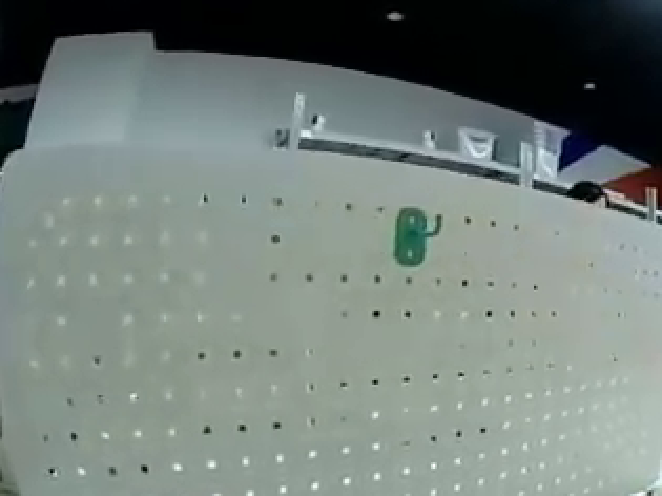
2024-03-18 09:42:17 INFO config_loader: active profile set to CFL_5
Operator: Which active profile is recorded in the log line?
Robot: The active profile recorded in the log line is CFL_5.
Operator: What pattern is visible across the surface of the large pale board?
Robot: The surface is covered with rows of small holes, some appearing dark and others bright.
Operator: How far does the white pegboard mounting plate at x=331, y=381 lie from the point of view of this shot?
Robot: 31.3 cm
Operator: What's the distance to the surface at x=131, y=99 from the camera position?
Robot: 250.9 cm
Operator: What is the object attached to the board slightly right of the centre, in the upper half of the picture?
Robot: It is a green hook.
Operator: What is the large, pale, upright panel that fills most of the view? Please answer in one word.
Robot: Pegboard
